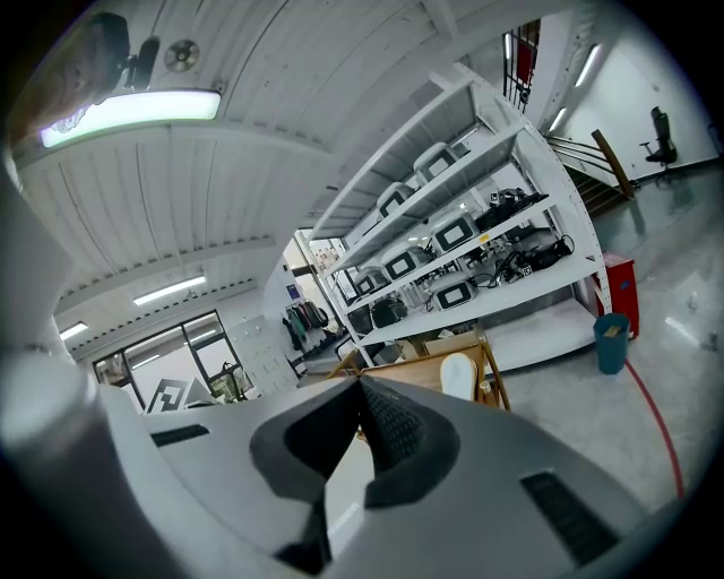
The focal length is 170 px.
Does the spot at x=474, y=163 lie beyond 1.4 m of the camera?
No

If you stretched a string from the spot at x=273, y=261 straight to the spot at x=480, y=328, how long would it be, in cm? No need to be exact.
381 cm

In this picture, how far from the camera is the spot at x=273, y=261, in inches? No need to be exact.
137 in

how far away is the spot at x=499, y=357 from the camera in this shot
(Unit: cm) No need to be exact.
101 cm

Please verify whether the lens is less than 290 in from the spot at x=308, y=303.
Yes

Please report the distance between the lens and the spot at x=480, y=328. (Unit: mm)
1121 mm

